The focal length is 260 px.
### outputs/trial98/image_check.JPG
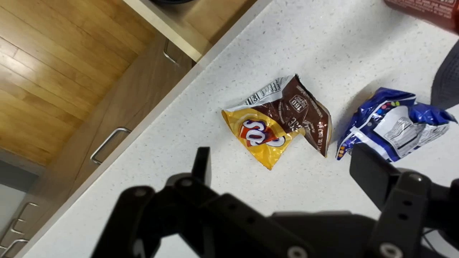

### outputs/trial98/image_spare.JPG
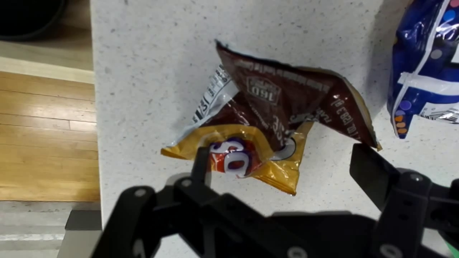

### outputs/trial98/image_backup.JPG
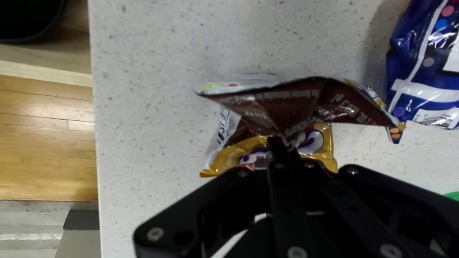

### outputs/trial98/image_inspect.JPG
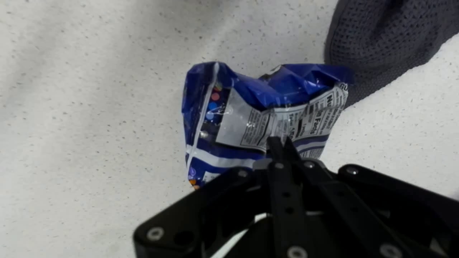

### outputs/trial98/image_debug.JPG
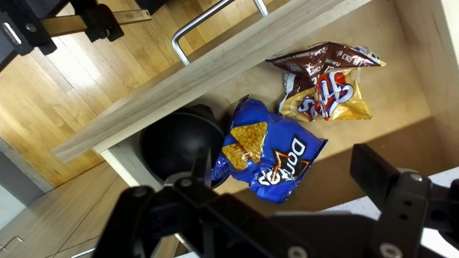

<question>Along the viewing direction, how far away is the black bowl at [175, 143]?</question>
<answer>0.353 m</answer>
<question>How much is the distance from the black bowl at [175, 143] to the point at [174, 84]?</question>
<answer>0.128 m</answer>
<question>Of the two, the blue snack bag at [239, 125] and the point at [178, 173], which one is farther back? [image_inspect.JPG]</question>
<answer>The point at [178, 173]</answer>
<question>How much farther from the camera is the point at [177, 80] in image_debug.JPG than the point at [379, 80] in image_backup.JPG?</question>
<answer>0.050 m</answer>
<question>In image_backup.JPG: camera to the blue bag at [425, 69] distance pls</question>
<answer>0.138 m</answer>
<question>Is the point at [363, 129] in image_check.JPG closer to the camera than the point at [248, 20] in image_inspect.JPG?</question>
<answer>No</answer>
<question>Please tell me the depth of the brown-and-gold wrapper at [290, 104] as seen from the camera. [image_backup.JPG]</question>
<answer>0.134 m</answer>
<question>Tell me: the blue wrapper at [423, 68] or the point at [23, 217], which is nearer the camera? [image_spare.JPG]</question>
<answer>The blue wrapper at [423, 68]</answer>
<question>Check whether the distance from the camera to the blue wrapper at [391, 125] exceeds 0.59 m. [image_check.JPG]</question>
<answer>No</answer>
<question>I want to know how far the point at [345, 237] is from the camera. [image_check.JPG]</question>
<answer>0.086 m</answer>
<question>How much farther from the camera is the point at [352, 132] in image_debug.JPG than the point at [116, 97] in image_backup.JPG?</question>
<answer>0.185 m</answer>
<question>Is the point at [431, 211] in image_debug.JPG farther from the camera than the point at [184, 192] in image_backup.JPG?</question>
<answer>No</answer>
